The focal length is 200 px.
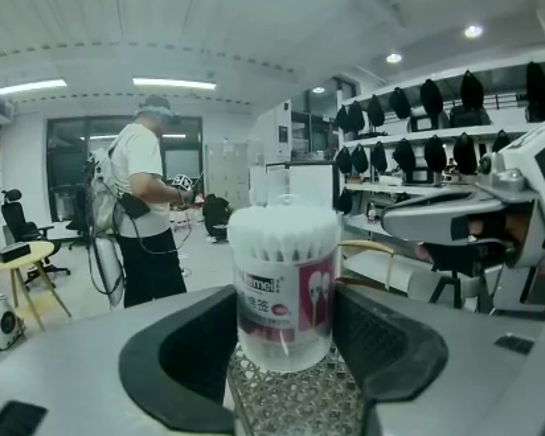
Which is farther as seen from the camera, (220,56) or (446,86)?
(220,56)

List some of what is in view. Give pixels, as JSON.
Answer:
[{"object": "container", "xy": [283, 286]}]

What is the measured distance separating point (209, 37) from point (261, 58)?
87.4 cm

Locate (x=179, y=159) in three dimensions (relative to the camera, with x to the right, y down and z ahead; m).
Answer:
(-2.210, -1.342, 4.330)

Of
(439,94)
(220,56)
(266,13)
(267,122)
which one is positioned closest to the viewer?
(439,94)

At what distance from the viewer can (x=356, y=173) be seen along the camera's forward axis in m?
1.89

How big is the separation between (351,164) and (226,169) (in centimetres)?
304.3

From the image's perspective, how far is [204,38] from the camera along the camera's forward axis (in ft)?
6.04

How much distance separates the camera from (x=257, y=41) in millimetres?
1986

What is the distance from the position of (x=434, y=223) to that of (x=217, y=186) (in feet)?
14.21

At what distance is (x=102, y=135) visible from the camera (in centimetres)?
337.2

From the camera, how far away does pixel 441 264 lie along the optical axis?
16.6cm

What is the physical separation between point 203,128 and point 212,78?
1522 mm

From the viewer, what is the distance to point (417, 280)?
115.1cm

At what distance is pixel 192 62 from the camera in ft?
7.04

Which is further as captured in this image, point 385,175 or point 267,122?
point 267,122

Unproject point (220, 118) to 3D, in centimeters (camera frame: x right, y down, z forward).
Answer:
(-130.1, -241.1, 441.2)

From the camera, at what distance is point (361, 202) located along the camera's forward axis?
201.2 centimetres
